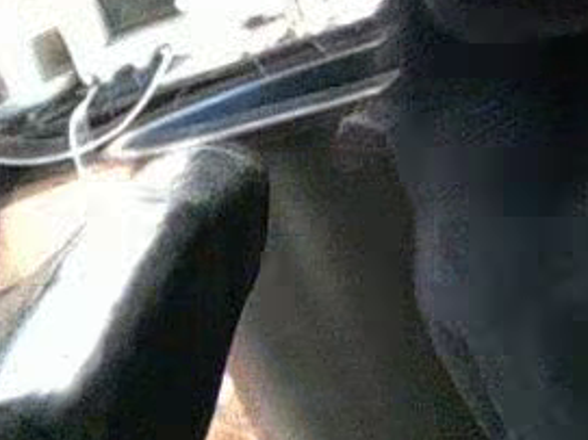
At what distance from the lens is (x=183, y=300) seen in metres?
0.08

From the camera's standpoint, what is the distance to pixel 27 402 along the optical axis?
64 mm

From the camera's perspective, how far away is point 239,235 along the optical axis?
93 millimetres

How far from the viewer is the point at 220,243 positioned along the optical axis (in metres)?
0.09

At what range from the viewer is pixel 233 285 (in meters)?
0.09

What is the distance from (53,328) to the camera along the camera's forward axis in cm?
6.7

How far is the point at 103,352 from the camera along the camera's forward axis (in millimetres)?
69

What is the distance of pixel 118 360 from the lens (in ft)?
0.23

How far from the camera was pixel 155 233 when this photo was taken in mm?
75
